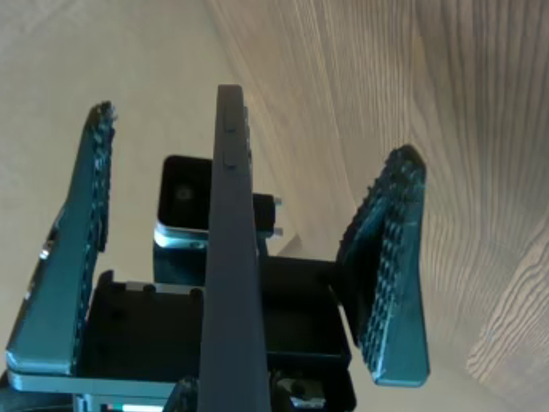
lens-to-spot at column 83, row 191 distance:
14.3cm
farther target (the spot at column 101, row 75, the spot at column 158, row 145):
the spot at column 158, row 145
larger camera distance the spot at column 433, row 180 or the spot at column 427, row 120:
the spot at column 433, row 180
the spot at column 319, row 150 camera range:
61.2cm
